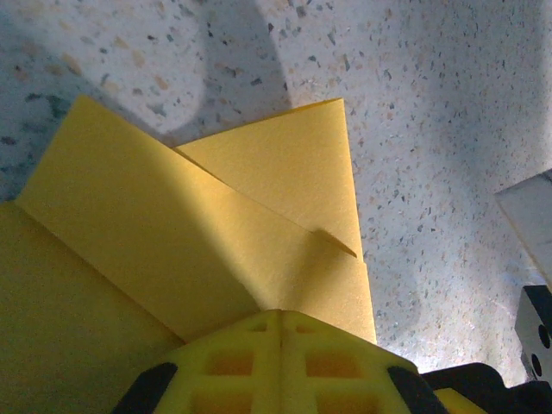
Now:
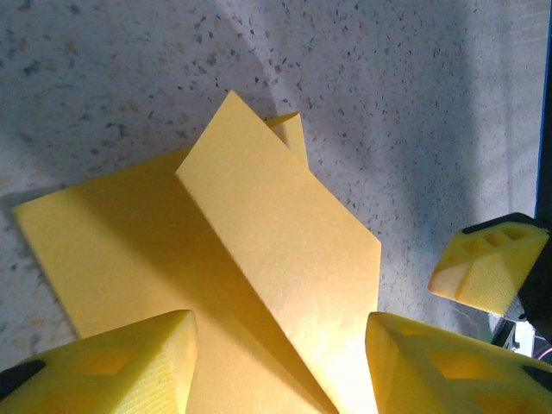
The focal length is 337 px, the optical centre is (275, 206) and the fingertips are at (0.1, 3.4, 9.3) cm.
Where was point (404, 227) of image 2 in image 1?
[461, 220]
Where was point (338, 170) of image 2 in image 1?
[384, 153]
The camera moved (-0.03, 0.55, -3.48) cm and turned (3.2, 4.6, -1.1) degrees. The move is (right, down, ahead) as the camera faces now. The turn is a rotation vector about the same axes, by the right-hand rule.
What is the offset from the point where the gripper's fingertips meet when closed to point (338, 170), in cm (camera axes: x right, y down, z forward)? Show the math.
In image 1: (384, 153)
Lens distortion: small
With the camera's turn undone = (384, 153) rotated by (-3.2, -4.6, 1.1) degrees = (355, 175)
Shift in x = 355 − 338 = 17 px
Pixels from centre = 355 − 275 = 80 px
Depth = (focal length × move right − pixels from centre × move ahead) / shift = (337 × (-0.03) − 80 × (-3.48)) / 17 = (-10.11 − (-278.4)) / 17 = 268.29 / 17 = 15.8 cm
Right of the camera = (x − centre x) × depth / focal length = (338 − 275) × 15.8 / 337 = 3.0 cm
Down from the camera = (y − centre y) × depth / focal length = (170 − 206) × 15.8 / 337 = -1.7 cm
From the fingertips = (right, down, depth) − fingertips = (3.0, -1.7, 15.8) − (0.1, 3.4, 9.3) = (2.9, -5.1, 6.5) cm
Is that point where the fingertips would close? no
